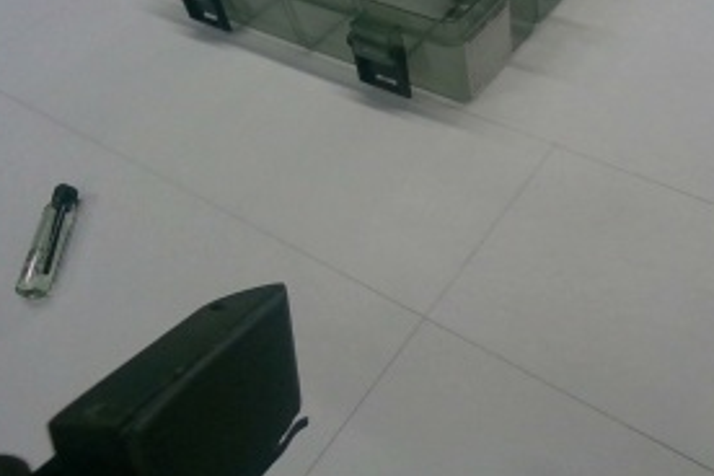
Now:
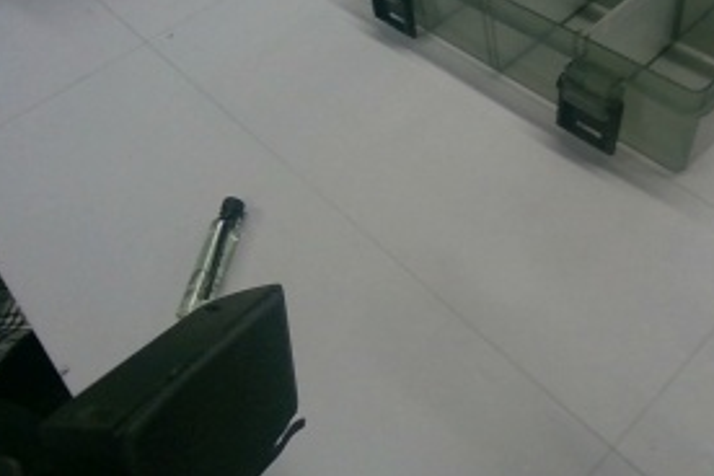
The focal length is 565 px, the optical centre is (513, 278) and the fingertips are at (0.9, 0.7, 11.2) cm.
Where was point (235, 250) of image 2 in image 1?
[73, 230]
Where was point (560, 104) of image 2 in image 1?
[357, 62]
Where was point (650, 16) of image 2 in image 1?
out of view
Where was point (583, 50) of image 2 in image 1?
[362, 8]
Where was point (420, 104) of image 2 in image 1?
[241, 86]
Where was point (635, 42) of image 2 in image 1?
[417, 3]
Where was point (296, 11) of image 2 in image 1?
[113, 25]
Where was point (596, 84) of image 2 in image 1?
[377, 34]
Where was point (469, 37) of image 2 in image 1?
[277, 22]
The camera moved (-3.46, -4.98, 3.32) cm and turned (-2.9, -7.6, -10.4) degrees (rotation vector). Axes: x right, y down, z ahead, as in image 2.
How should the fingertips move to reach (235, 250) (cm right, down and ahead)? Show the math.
Match in image 1: (73, 230)
Lens distortion: small
Without the rotation = (73, 230) rotated by (2.9, 7.6, 10.4) degrees = (196, 140)
Parallax in y = 140 − 250 = -110 px
Pixels from centre = 140 − 278 = -138 px
Depth = (focal length × move down − pixels from centre × move ahead) ÷ parallax = (565 × (-4.98) − (-138) × 3.32) ÷ (-110) = (-2813.7 − (-458.16)) ÷ (-110) = -2355.54 ÷ (-110) = 21.4 cm
Right of the camera = (x − centre x) × depth ÷ focal length = (235 − 513) × 21.4 ÷ 565 = -10.5 cm
Down from the camera = (y − centre y) × depth ÷ focal length = (250 − 278) × 21.4 ÷ 565 = -1.1 cm
Offset = (right, down, depth) − fingertips = (-10.5, -1.1, 21.4) − (0.9, 0.7, 11.2) = (-11.4, -1.8, 10.2) cm
Between the fingers? no
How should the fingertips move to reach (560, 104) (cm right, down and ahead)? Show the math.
Match in image 1: (357, 62)
Lens distortion: small
Without the rotation = (357, 62) rotated by (2.9, 7.6, 10.4) degrees = (476, 16)
Parallax in y = 16 − 104 = -88 px
Pixels from centre = 16 − 278 = -262 px
Depth = (focal length × move down − pixels from centre × move ahead) ÷ parallax = (565 × (-4.98) − (-262) × 3.32) ÷ (-88) = (-2813.7 − (-869.84)) ÷ (-88) = -1943.86 ÷ (-88) = 22.1 cm
Right of the camera = (x − centre x) × depth ÷ focal length = (560 − 513) × 22.1 ÷ 565 = 1.8 cm
Down from the camera = (y − centre y) × depth ÷ focal length = (104 − 278) × 22.1 ÷ 565 = -6.8 cm
Offset = (right, down, depth) − fingertips = (1.8, -6.8, 22.1) − (0.9, 0.7, 11.2) = (0.9, -7.5, 10.9) cm
Between the fingers? no
